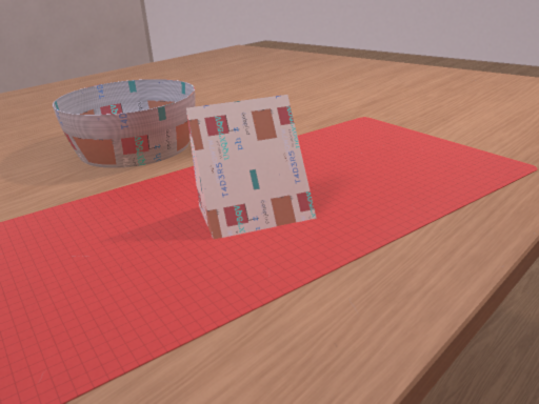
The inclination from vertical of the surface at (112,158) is 18°.
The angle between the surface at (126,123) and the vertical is 6°.
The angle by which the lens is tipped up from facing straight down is 63°.
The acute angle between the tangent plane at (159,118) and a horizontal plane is 84°.
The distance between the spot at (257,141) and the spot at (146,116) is 18 centimeters.
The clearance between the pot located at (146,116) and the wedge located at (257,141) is 14 centimeters.
